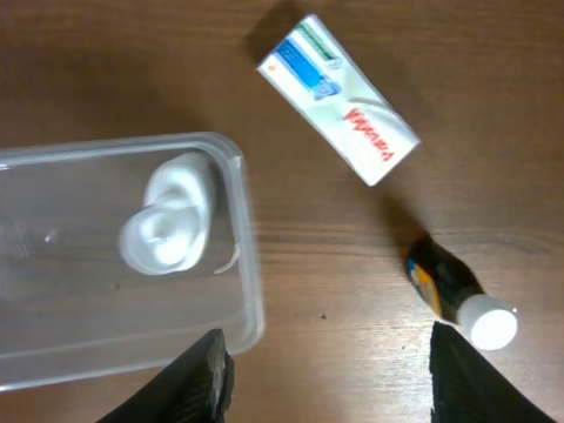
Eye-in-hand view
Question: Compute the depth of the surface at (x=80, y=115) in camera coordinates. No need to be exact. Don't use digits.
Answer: Thirty centimetres.

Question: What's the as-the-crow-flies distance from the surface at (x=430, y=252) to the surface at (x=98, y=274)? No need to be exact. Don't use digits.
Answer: Twenty-seven centimetres.

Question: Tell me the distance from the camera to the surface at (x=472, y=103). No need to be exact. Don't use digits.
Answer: Thirty centimetres.

